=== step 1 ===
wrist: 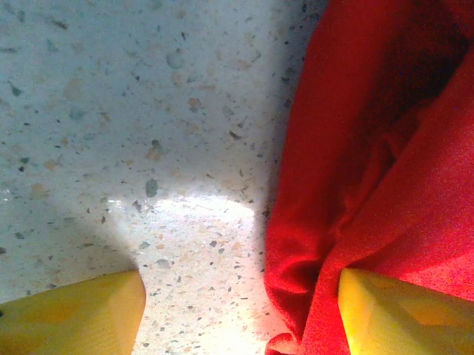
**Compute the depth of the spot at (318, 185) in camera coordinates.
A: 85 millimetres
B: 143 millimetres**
A

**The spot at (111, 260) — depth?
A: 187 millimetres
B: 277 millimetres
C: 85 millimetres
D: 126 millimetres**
C

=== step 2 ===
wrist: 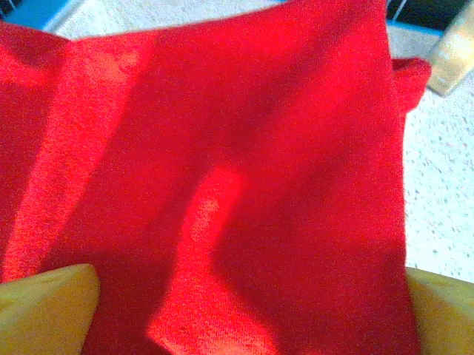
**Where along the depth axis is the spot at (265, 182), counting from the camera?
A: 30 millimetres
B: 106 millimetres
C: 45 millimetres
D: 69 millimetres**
B

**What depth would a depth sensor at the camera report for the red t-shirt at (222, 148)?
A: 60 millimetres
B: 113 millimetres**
B

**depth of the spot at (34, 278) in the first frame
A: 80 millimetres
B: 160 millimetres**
A

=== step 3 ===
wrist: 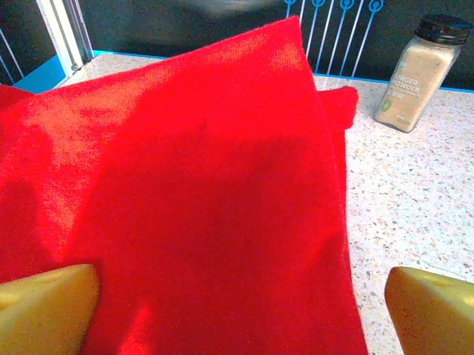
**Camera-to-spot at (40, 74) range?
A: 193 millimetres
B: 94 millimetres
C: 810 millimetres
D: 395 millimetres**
D

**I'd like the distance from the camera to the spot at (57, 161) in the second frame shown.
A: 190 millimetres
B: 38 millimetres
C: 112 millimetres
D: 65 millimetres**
C

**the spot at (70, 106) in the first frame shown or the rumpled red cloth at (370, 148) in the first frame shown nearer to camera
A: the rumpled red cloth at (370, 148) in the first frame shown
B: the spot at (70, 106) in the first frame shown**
B

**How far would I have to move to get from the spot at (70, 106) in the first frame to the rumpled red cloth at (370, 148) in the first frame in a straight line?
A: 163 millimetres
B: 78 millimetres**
B

